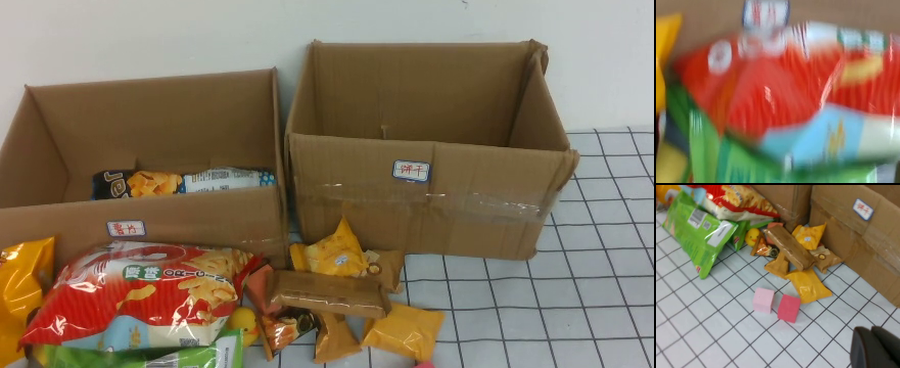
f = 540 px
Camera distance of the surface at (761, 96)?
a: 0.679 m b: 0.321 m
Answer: b
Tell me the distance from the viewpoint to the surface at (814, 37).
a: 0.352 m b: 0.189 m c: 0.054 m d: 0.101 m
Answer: a
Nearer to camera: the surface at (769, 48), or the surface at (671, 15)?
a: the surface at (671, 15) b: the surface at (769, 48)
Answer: b
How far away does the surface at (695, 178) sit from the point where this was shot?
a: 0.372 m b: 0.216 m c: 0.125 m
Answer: a
